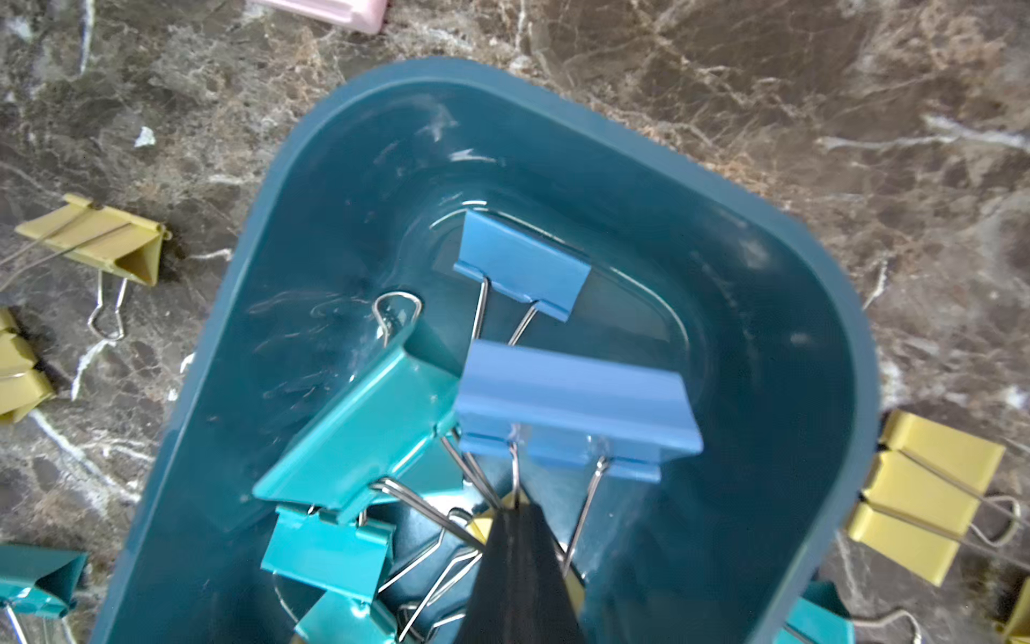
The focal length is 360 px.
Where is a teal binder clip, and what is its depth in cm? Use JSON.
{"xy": [341, 620], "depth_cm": 15.5}
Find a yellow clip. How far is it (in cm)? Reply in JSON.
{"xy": [116, 240], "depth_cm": 16.1}
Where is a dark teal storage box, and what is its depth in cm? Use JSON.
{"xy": [291, 320], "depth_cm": 12.6}
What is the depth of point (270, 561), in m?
0.150
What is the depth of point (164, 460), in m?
0.107
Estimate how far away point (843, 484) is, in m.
0.086
